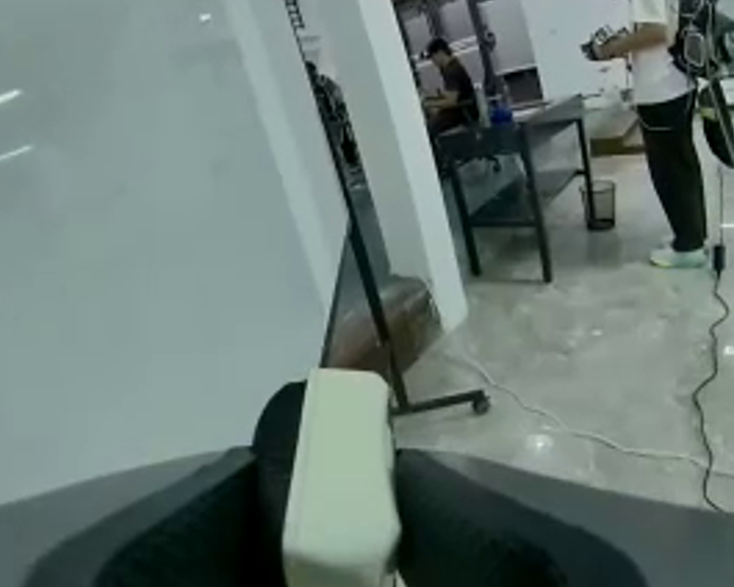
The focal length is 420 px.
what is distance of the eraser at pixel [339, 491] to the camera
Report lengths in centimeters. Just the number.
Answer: 9.0
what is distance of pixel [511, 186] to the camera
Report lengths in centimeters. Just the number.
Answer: 260.8
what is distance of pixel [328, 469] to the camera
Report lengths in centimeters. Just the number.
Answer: 9.5
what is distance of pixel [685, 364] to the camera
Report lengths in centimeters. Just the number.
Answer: 139.0
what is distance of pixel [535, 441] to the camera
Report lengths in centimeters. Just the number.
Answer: 133.0
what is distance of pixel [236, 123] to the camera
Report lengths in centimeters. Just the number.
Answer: 42.5
